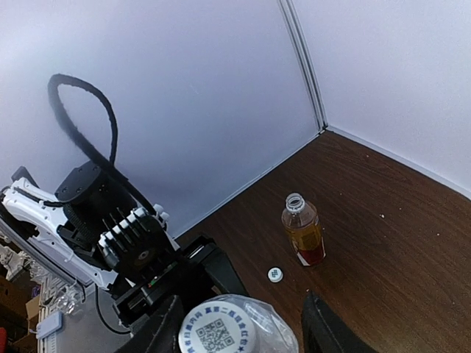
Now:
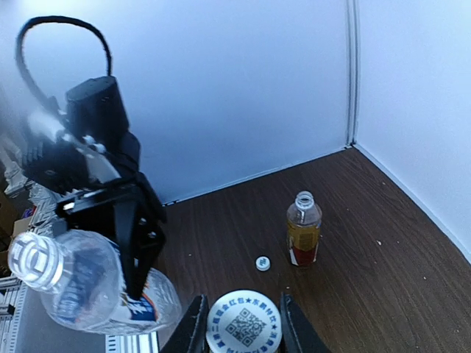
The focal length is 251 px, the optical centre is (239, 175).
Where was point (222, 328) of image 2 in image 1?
moved
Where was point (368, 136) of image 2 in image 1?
[337, 115]
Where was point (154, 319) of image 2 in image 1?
moved
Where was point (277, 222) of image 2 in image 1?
[276, 229]
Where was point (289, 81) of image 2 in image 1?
[244, 88]
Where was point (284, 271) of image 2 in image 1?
[298, 275]
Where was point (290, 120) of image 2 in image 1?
[256, 125]
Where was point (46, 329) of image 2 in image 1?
out of view
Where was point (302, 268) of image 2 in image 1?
[315, 267]
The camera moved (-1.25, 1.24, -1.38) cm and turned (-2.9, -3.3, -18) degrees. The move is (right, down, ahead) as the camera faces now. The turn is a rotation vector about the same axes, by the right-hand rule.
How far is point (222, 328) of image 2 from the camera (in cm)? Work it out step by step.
Match in image 1: it moved, so can't triangulate
Depth ~ 7.9 cm
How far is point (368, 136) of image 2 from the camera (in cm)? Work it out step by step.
Match in image 1: (337, 115)
Lens distortion: too large to triangulate
Depth ~ 74.6 cm
